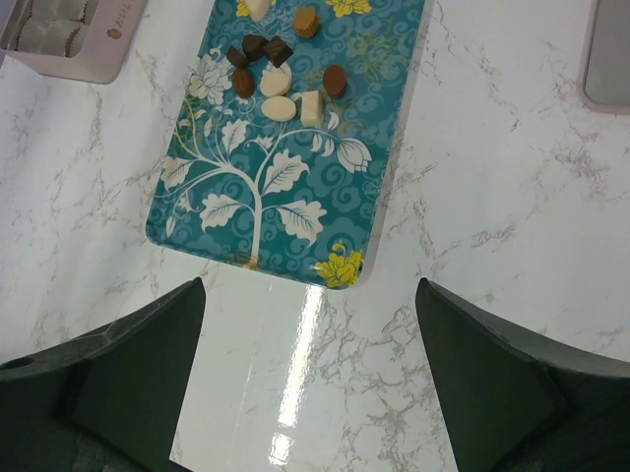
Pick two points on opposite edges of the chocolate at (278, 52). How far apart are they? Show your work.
True span ≈ 2.9 cm
Opposite edges: (268, 42), (286, 60)
Span in pixels = √((286 − 268)² + (60 − 42)²) = 25 px
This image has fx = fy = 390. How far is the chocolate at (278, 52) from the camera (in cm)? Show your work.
Distance = focal length × true span / span in pixels = 390 × 2.9 / 25 = 45.2 cm
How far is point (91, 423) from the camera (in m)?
0.075
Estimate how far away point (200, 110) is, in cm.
47.7
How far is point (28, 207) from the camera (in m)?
0.552
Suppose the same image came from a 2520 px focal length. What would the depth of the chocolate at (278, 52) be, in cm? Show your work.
Distance = focal length × true span / span in pixels = 2520 × 2.9 / 25 = 292.3 cm
